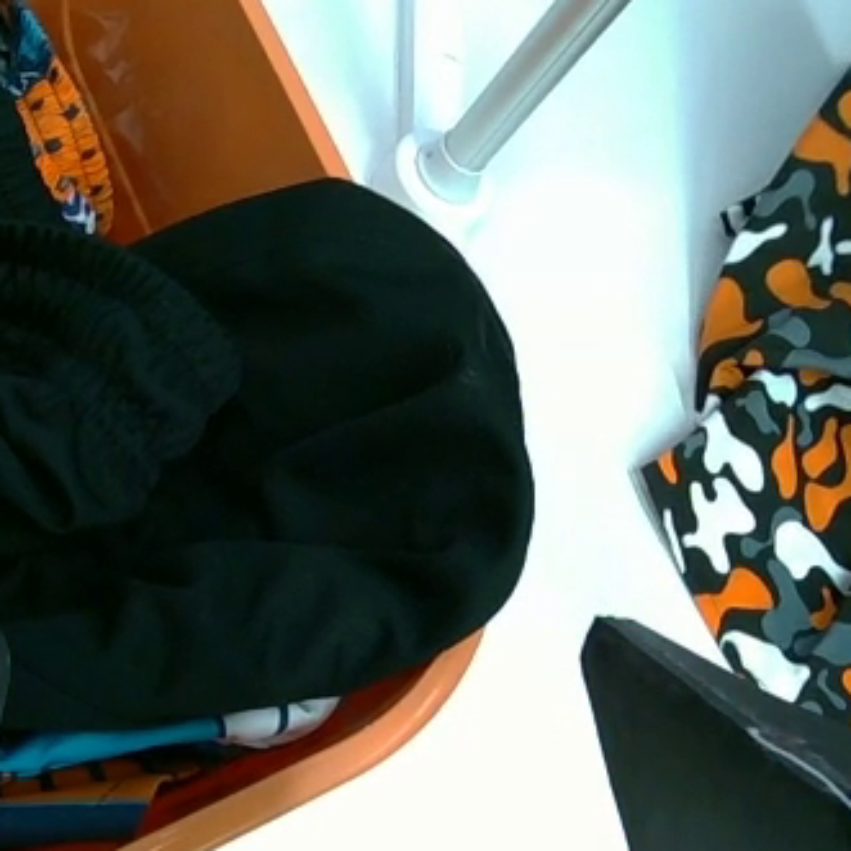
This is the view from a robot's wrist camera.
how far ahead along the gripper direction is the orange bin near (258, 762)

Around 0.024 meters forward.

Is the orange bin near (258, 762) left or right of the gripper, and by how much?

Should be 0.011 meters to the left.

